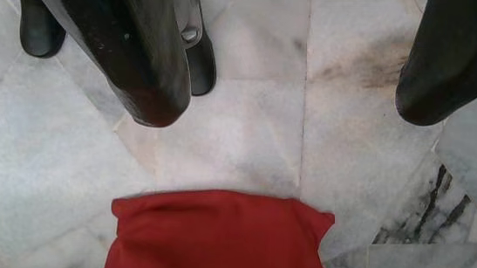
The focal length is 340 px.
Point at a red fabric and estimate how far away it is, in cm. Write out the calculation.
Location: (201, 256)
Edge pixels: (108, 256), (317, 256)
Apparent span = 317 - 108 = 209 px
Actual span ≈ 33.2 cm
Distance from the camera = focal length · actual span / apparent span = 340 · 33.2 / 209 = 54.0 cm
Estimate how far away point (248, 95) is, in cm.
62.9
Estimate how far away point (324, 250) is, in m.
0.656
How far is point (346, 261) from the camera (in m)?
0.662
